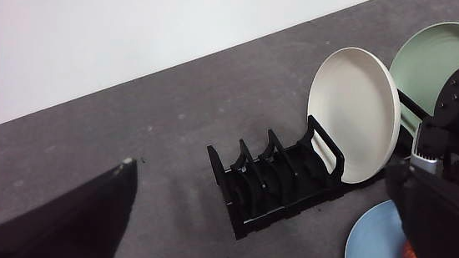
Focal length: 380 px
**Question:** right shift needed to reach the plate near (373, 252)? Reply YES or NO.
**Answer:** YES.

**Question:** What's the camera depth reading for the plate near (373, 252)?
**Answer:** 8.2 centimeters.

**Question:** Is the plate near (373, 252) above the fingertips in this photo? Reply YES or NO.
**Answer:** NO.

